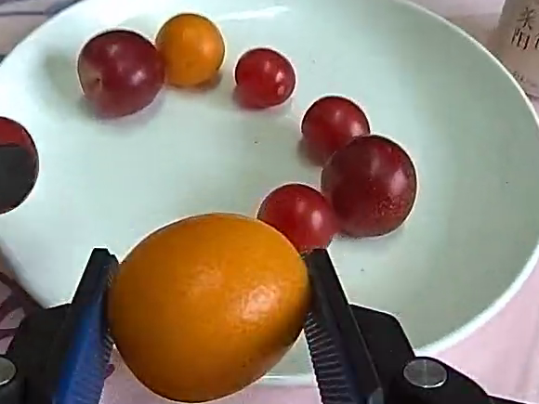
[request] Suppose a cable pulls the red tomato at (335, 118) and the small orange at (210, 298) toward the lens at the same speed. Does the small orange at (210, 298) arrive first?
[reply] yes
[request] Turn the picture a quarter turn clockwise: would the red tomato at (335, 118) be below or above the small orange at (210, 298)?
[reply] below
[request] To crop the red tomato at (335, 118) out of this picture while leaving the small orange at (210, 298) in, which edge, right or left, should the crop come from?
[reply] right
[request] First claim: the red tomato at (335, 118) is closer to the camera than the small orange at (210, 298). Second claim: the small orange at (210, 298) is closer to the camera than the red tomato at (335, 118). Which should be rejected, the first claim or the second claim?
[reply] the first claim
